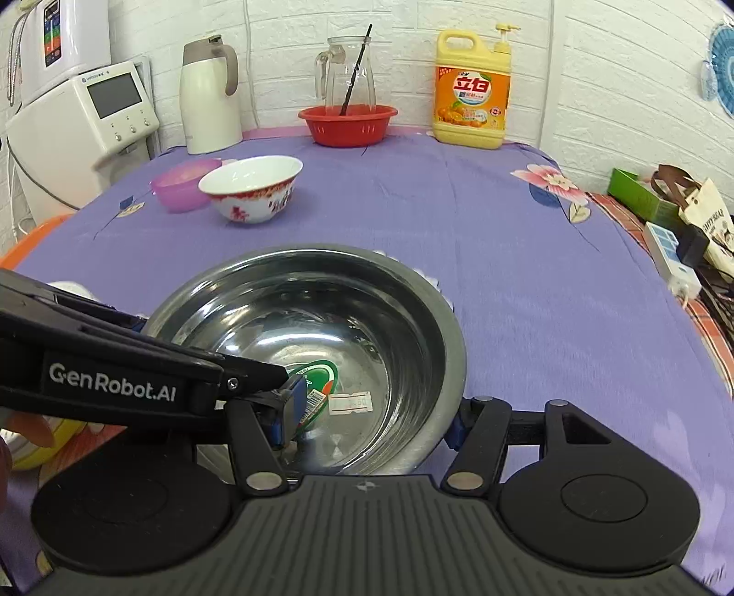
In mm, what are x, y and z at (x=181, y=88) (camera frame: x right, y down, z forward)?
(-393, -441, 540)

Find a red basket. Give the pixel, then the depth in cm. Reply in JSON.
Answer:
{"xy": [348, 124], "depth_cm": 53.0}

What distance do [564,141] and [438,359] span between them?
789 mm

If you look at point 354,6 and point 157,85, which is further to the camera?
point 157,85

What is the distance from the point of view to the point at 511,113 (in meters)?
0.636

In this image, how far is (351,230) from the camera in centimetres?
33.0

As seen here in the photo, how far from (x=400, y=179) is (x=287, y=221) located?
0.566 ft

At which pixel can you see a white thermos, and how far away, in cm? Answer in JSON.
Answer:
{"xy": [208, 96], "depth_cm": 55.0}

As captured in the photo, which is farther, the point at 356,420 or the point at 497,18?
the point at 497,18

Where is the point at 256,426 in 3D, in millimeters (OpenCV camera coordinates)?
(-29, 33, 80)

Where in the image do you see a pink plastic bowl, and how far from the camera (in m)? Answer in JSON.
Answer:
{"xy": [183, 184], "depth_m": 0.349}

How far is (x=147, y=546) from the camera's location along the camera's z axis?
0.033 m

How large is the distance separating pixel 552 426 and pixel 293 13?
0.819 metres

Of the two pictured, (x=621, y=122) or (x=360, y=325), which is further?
(x=621, y=122)

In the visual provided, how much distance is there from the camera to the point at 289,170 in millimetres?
358

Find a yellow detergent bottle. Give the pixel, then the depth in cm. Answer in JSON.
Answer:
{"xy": [473, 91], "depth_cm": 52.7}

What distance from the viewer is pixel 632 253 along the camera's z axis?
0.301 meters

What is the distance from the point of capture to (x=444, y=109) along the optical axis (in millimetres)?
569

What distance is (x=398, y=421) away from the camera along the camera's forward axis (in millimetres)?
126

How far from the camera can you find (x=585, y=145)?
64.3 centimetres

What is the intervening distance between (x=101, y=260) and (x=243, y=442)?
373 mm
